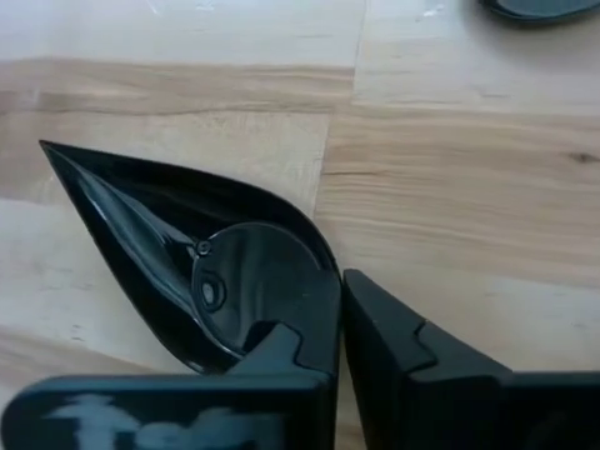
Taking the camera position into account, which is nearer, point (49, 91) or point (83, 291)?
point (83, 291)

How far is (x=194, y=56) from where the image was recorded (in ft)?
0.458

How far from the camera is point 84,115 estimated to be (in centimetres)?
15.0

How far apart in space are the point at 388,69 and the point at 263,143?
43 mm

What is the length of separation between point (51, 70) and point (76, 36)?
0.054 ft

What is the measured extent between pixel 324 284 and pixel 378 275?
19 mm

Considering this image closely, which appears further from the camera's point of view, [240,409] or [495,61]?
[495,61]

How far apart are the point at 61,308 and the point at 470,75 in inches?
5.80

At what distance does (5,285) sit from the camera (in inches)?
5.80

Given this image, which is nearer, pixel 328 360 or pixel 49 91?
pixel 328 360

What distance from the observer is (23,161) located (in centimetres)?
15.6

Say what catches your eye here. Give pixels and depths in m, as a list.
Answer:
- black teardrop plate [194, 268]: 0.117 m

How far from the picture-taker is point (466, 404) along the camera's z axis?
41mm

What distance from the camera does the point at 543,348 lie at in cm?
9.4

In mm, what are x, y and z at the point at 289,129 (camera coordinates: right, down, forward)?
(-3, -29, 124)

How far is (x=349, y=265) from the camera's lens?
0.364 ft

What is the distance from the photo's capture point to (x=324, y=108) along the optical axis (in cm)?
12.1

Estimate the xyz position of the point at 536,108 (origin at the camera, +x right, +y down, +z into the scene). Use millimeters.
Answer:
(62, -31, 103)
